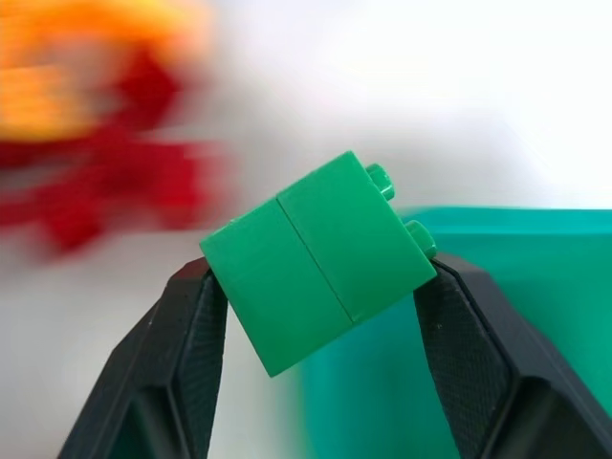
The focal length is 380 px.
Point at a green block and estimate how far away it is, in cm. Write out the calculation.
Pixel: (368, 255)
Edges: (322, 167), (403, 298)
Size in the image = sqrt((403 - 322)^2 + (298 - 167)^2) = 154 px
Real size ≈ 3.3 cm
Depth = focal length * real size / size in the image = 380 * 3.3 / 154 = 8.1 cm
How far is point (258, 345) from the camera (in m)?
0.08
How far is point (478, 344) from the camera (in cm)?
6.3
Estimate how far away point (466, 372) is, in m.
0.07
